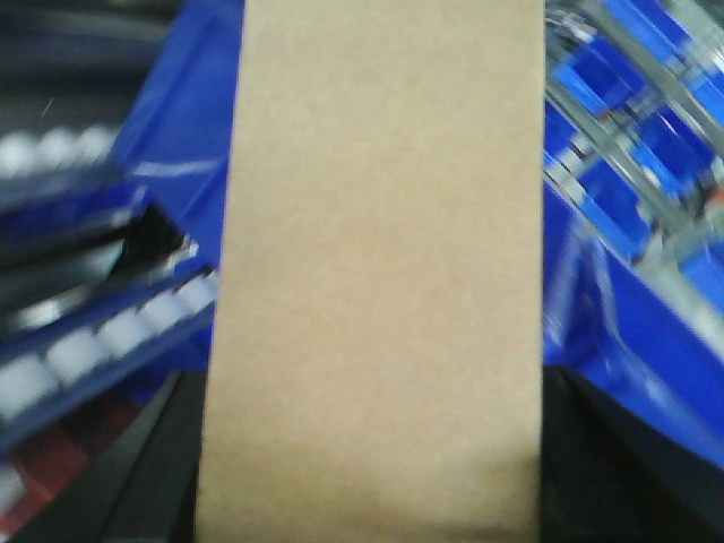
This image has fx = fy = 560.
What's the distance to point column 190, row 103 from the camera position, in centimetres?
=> roughly 39.9 cm
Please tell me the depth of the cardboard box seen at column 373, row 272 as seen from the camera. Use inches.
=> roughly 3.7 in
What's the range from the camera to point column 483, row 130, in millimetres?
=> roughly 96 mm
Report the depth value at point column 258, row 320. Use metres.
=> roughly 0.094 m
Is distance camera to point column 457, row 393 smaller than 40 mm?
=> no
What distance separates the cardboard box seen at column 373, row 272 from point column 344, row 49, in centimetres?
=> roughly 4.0 cm
